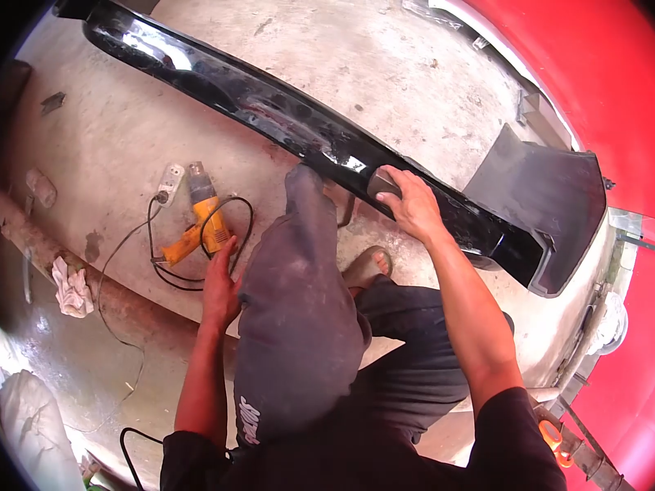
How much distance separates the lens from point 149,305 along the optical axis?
45.8 centimetres

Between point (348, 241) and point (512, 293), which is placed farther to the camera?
point (512, 293)

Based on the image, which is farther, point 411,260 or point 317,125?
point 411,260

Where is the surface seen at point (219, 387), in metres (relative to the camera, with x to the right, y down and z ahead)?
(-0.182, 0.229, 0.335)

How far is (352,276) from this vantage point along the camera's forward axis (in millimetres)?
686

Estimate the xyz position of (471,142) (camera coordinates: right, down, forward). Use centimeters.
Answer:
(50.2, -37.1, 72.5)

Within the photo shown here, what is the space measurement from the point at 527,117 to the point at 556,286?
2.577ft

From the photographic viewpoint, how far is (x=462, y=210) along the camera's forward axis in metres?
0.495

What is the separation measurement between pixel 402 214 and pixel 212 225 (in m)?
0.440

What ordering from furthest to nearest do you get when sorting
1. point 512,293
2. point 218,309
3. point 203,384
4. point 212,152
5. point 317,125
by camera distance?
point 512,293 > point 212,152 > point 317,125 > point 218,309 > point 203,384

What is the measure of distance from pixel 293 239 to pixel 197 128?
1.673 feet

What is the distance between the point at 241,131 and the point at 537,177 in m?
1.004

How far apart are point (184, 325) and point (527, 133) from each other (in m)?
1.432

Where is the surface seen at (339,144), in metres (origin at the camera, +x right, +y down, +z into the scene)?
(0.021, -0.185, 0.434)

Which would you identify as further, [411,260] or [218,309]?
[411,260]

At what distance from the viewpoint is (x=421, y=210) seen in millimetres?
372

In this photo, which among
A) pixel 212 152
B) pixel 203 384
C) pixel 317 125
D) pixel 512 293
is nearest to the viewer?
pixel 203 384

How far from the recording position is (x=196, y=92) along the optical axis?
1.209 feet

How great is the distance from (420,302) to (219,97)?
2.081 ft

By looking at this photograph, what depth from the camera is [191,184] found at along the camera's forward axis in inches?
21.41

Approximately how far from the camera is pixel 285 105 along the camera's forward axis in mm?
399

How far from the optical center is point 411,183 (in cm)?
39.0

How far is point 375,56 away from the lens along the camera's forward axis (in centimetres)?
59.3
